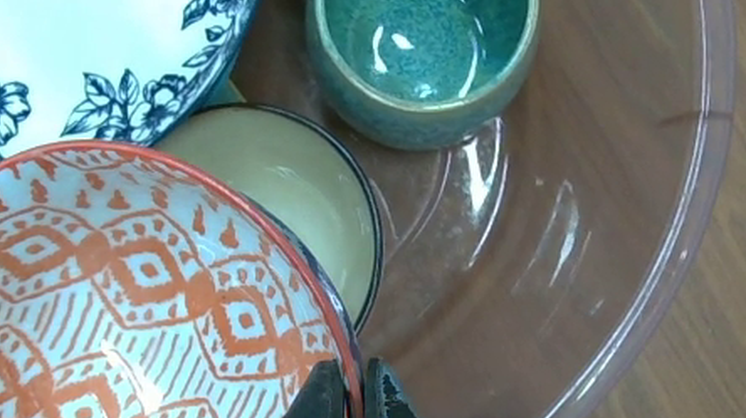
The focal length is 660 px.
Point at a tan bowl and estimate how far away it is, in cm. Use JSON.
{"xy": [291, 193], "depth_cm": 28.3}
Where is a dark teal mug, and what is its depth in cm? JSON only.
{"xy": [424, 17], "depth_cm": 34.1}
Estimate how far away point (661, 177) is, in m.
0.21
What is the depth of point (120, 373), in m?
0.18
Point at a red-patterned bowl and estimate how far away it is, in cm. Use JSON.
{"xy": [115, 329], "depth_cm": 17.8}
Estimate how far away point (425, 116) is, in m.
0.28
